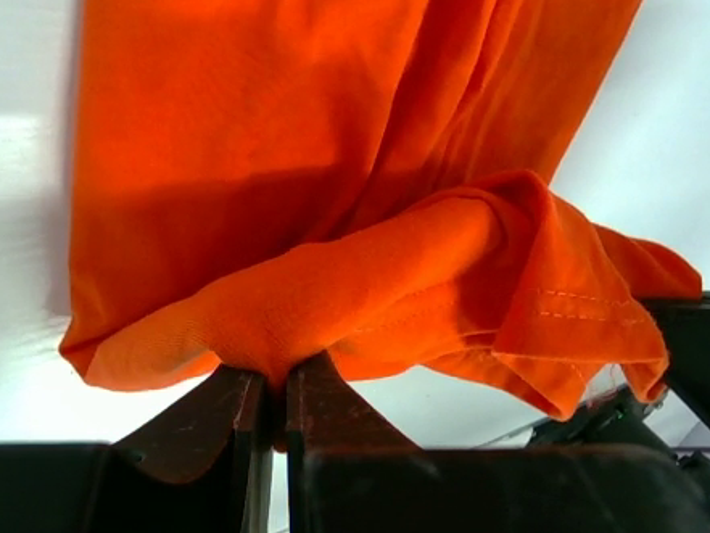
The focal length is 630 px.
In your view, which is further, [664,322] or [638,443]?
[638,443]

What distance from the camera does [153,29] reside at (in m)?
0.145

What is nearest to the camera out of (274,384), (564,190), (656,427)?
(274,384)

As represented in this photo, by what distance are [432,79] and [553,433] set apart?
1.352 feet

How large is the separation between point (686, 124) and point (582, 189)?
0.068 metres

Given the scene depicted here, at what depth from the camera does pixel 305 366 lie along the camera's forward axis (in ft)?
0.371

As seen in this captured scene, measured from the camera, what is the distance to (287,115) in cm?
17.8

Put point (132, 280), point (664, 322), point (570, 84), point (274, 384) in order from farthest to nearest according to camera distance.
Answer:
point (570, 84), point (664, 322), point (132, 280), point (274, 384)

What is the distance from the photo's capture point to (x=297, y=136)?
18.3cm

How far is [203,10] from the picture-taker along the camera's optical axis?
0.149 meters

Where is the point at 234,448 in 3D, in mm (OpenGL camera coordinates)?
(-15, -23, -77)

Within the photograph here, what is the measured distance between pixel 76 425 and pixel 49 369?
0.035 m

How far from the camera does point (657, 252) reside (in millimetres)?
214

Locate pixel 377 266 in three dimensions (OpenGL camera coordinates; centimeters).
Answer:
(0.5, 0.0, -13.3)

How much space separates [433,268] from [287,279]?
0.134 ft

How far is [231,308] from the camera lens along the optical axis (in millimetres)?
117

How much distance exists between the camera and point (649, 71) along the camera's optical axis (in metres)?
0.278

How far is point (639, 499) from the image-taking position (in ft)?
0.108

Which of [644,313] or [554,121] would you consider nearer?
[644,313]

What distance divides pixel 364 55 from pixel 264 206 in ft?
0.173

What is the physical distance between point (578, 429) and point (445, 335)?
1.437 feet

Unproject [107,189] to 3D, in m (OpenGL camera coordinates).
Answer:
(-0.066, 0.020, -0.162)

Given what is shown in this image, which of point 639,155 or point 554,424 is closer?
point 639,155
